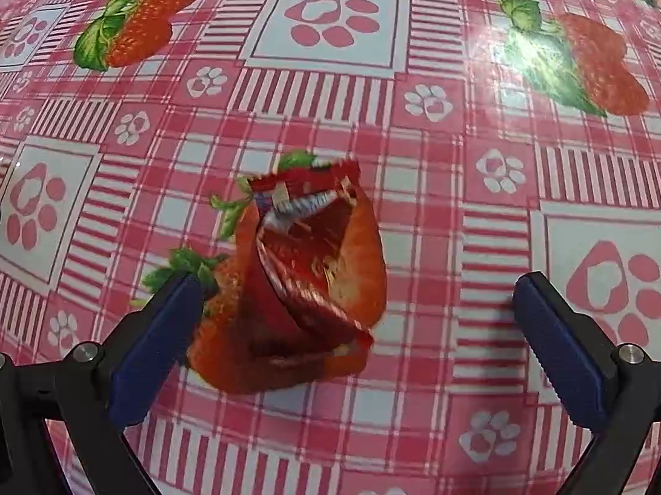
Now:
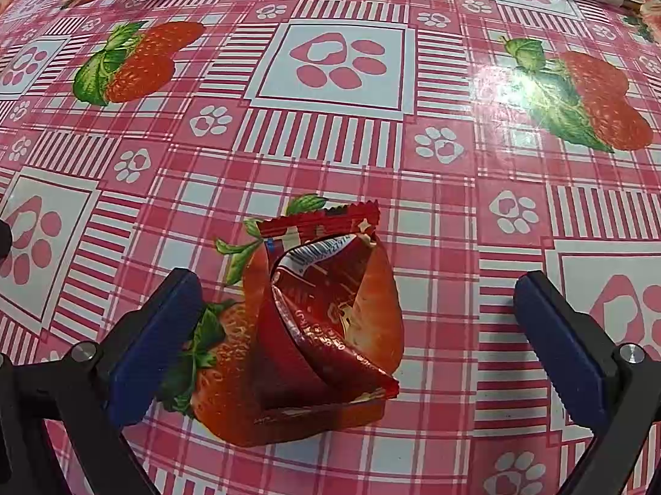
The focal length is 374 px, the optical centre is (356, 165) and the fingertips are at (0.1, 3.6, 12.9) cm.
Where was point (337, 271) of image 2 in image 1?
[320, 227]
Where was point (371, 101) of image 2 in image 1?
[363, 60]
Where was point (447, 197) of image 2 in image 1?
[434, 155]
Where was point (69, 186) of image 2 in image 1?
[72, 151]
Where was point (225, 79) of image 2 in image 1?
[220, 40]
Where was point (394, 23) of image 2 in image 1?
out of view
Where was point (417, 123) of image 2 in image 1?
[407, 81]
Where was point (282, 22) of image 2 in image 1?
out of view
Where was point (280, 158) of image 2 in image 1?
[273, 116]
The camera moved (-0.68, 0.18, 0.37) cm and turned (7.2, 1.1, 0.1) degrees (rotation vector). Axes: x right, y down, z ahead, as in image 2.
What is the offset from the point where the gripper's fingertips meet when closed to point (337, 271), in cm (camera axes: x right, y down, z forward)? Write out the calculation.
In image 1: (320, 227)
Lens distortion: small
Without the rotation = (320, 227) rotated by (-7.2, -1.1, -0.1) degrees = (312, 277)
Disparity in x = 312 − 337 = -25 px
Pixels from centre = 312 − 356 = -44 px
Depth = (focal length × move right − pixels from centre × move ahead) ÷ disparity = (374 × (-0.68) − (-44) × 0.37) ÷ (-25) = (-254.32 − (-16.28)) ÷ (-25) = -238.04 ÷ (-25) = 9.5 cm
Right of the camera = (x − centre x) × depth ÷ focal length = (337 − 356) × 9.5 ÷ 374 = -0.5 cm
Down from the camera = (y − centre y) × depth ÷ focal length = (271 − 165) × 9.5 ÷ 374 = 2.7 cm
Offset = (right, down, depth) − fingertips = (-0.5, 2.7, 9.5) − (0.1, 3.6, 12.9) = (-0.6, -0.9, -3.4) cm
Would the fingertips close on that exact spot? maybe
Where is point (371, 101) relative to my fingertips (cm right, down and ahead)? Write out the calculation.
In image 1: (363, 60)
Lens distortion: small
Without the rotation = (363, 60) rotated by (-7.2, -1.1, -0.1) degrees = (356, 109)
Disparity in x = 356 − 371 = -15 px
Pixels from centre = 356 − 356 = 0 px
Depth = (focal length × move right − pixels from centre × move ahead) ÷ disparity = (374 × (-0.68) − 0 × 0.37) ÷ (-15) = (-254.32 − 0) ÷ (-15) = -254.32 ÷ (-15) = 17.0 cm
Right of the camera = (x − centre x) × depth ÷ focal length = (371 − 356) × 17.0 ÷ 374 = 0.7 cm
Down from the camera = (y − centre y) × depth ÷ focal length = (101 − 165) × 17.0 ÷ 374 = -2.9 cm
Offset = (right, down, depth) − fingertips = (0.7, -2.9, 17.0) − (0.1, 3.6, 12.9) = (0.6, -6.5, 4.1) cm
Would the fingertips close on that exact spot? no
